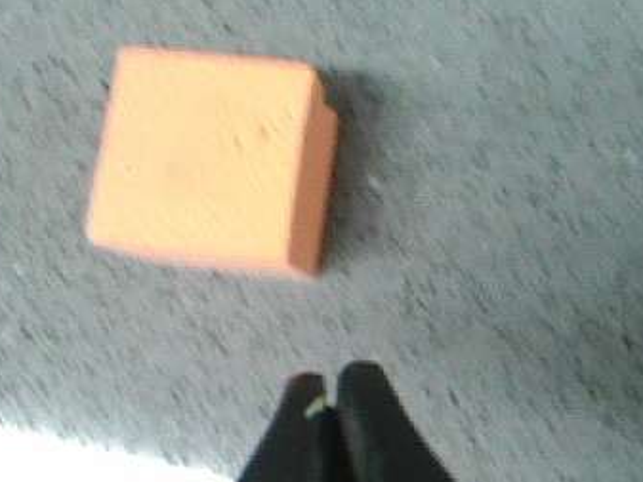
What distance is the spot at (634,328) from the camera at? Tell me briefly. Roughly 31.1 cm.
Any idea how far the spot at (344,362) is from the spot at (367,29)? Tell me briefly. Estimated: 11.9 cm.
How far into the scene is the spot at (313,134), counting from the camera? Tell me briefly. Approximately 28.4 cm.
